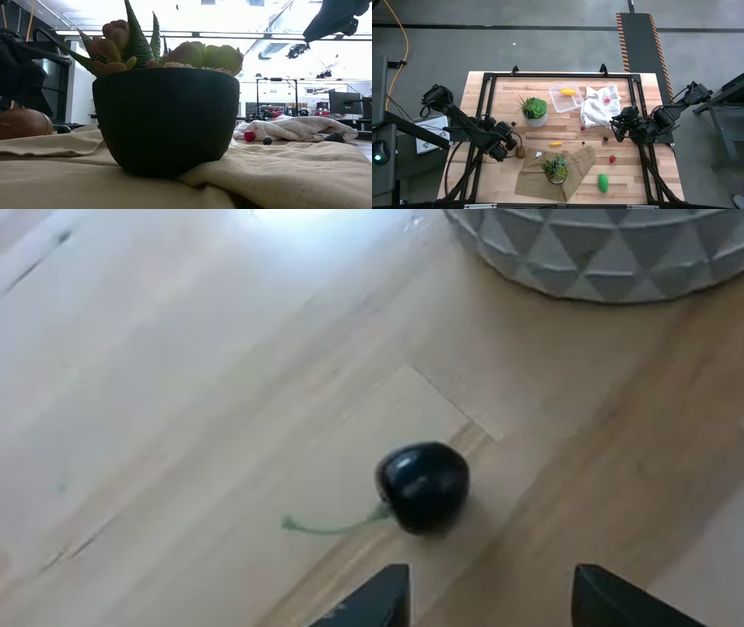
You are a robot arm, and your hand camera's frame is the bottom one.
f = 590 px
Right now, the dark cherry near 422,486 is 4.7 cm from the gripper tips.
